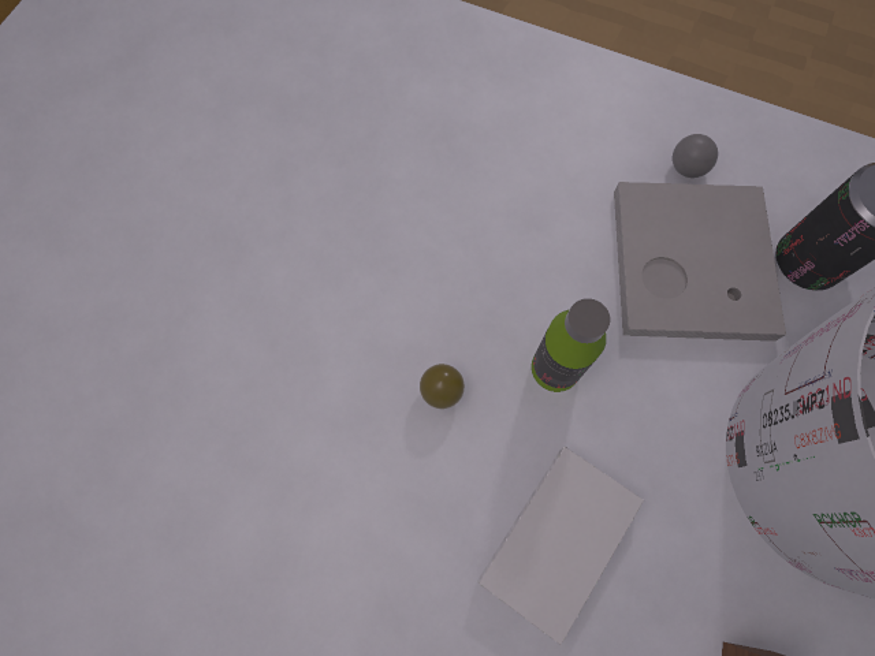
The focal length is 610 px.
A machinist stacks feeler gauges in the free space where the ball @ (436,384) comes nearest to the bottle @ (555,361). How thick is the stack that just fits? about 6 centimetres
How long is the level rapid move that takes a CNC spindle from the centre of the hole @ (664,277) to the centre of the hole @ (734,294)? about 6 centimetres
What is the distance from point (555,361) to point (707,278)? about 20 centimetres
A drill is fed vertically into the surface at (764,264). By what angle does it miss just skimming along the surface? about 90°
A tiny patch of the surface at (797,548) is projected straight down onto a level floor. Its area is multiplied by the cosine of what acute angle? about 85°
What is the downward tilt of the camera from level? about 71°
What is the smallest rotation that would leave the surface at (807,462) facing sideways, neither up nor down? about 3°
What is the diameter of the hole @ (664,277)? about 4 centimetres
